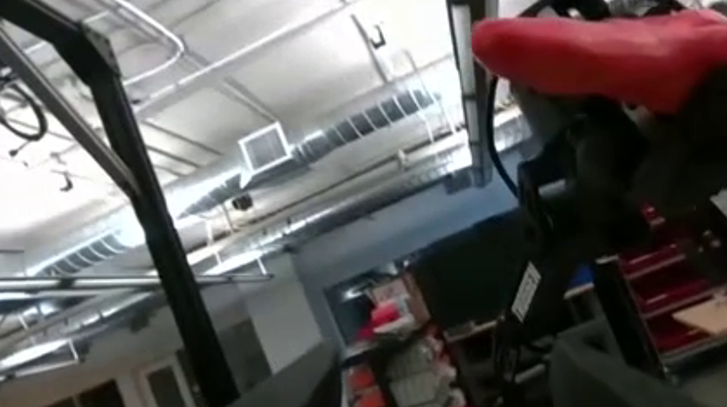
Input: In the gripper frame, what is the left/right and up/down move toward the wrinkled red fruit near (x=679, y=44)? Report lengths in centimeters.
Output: 10.5cm right, 6.1cm up
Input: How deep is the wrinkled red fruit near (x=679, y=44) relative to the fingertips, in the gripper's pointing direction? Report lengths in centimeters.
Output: 14.6cm
